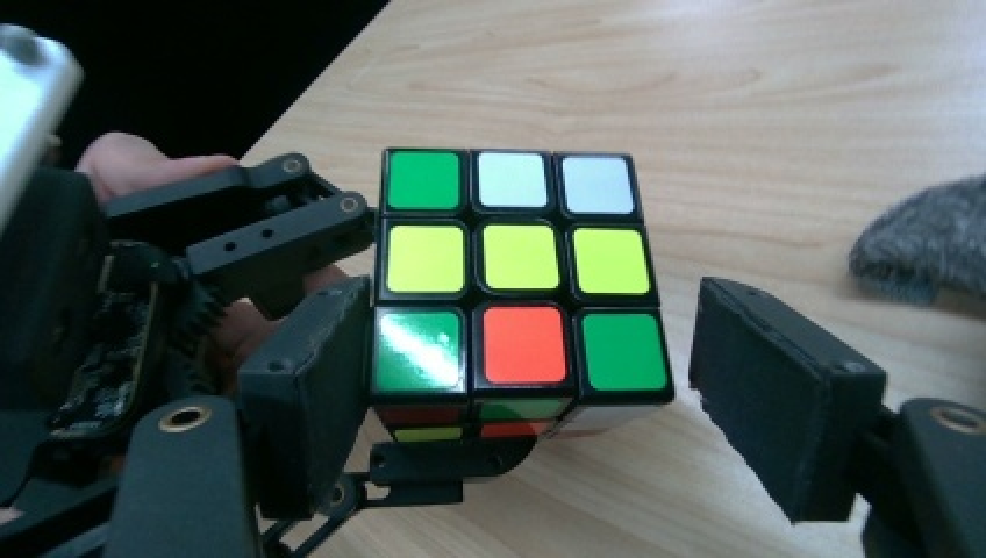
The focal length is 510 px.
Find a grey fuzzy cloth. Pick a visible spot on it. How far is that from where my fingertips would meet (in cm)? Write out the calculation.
Where the fingertips would meet: at (531, 317), depth ≈ 11.2 cm
Grey fuzzy cloth: at (919, 249), depth ≈ 14.3 cm
Ahead = object depth - fingertip depth = 14.3 - 11.2 = 3.1 cm
Right of the fingertips ≈ 11.4 cm
Down from the fingertips ≈ -1.7 cm
Straight-line distance = sqrt(ahead^2 + right^2 + down^2) = sqrt(3.1^2 + 11.4^2 + (-1.7)^2) = 11.9 cm
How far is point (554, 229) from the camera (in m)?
0.095
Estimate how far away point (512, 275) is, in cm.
8.9
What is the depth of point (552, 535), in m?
0.160
